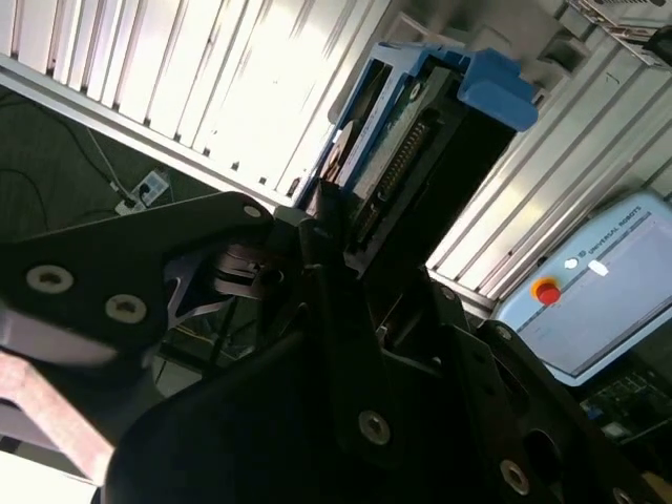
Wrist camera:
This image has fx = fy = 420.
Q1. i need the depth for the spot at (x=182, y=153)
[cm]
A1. 53.9 cm from the camera.

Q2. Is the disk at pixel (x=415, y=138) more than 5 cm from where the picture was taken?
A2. yes

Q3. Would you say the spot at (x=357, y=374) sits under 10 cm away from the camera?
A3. yes

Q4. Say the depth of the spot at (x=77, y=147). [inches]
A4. I'd say 55.7 in.

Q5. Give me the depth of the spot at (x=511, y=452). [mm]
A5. Somewhere near 73 mm.

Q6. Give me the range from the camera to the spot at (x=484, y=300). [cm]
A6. Estimated at 64.8 cm.

